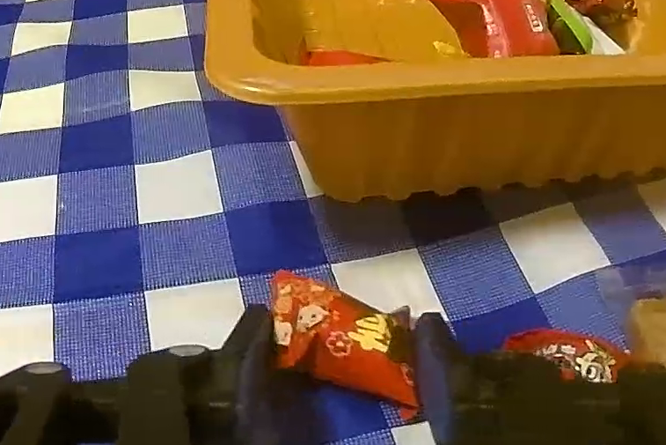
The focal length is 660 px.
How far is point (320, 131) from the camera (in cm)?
17.5
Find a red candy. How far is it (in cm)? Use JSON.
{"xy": [343, 344], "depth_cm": 15.0}
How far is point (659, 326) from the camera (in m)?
0.160
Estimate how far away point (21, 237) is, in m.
0.190
